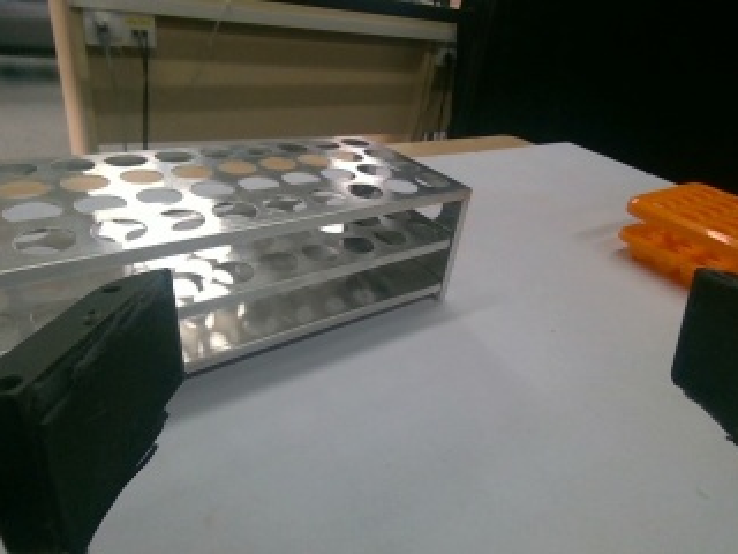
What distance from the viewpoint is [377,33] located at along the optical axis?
65.74 inches

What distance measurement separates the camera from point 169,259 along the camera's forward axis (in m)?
0.214

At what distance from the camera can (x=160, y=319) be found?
3.21 inches

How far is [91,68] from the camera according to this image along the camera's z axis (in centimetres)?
133.1

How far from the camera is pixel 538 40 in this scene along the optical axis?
1429 mm

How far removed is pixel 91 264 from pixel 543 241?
1.125 feet

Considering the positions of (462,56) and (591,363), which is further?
(462,56)

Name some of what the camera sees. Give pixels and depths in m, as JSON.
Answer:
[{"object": "metal rack", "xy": [174, 218], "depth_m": 0.203}]

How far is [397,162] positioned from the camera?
0.299 m

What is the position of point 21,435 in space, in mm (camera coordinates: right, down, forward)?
(-38, 17, 55)

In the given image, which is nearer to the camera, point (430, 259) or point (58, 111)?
point (430, 259)

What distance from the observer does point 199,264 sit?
0.219 metres

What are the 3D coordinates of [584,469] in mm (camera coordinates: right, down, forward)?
(93, 83, 213)

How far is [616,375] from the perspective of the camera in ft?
0.896

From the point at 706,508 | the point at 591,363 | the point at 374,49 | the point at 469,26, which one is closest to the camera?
the point at 706,508

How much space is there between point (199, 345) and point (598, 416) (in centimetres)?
19.3

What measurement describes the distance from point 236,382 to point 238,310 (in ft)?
0.107

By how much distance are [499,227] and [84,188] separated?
31.7cm
